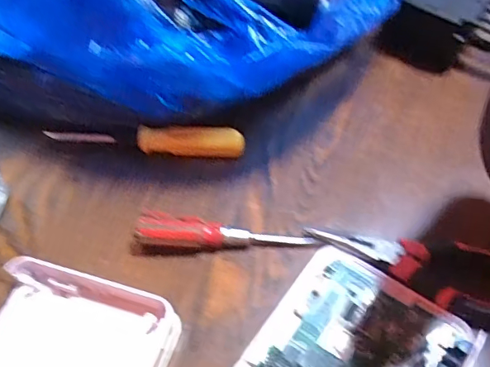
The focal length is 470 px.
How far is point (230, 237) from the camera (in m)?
0.330
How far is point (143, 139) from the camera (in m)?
0.383
